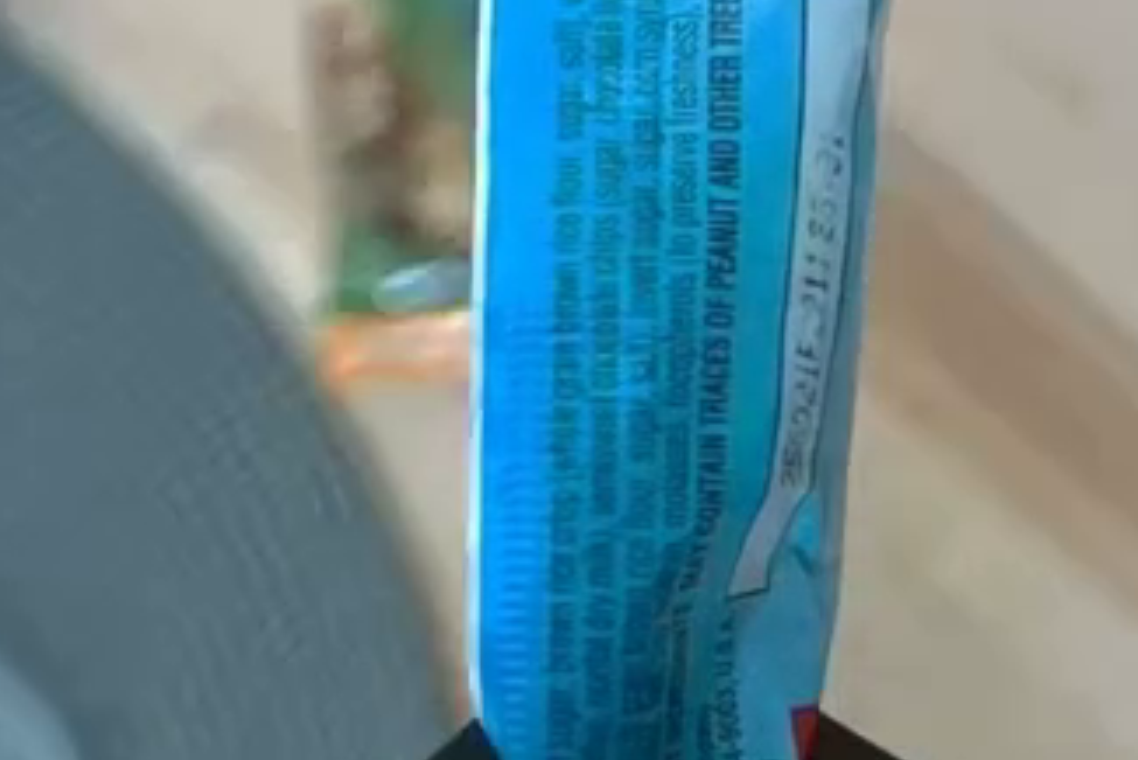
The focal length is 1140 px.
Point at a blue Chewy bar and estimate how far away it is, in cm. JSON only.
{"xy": [684, 15], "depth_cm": 7.6}
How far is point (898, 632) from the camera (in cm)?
19.2
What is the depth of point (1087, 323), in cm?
17.7
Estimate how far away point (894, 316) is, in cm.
18.0
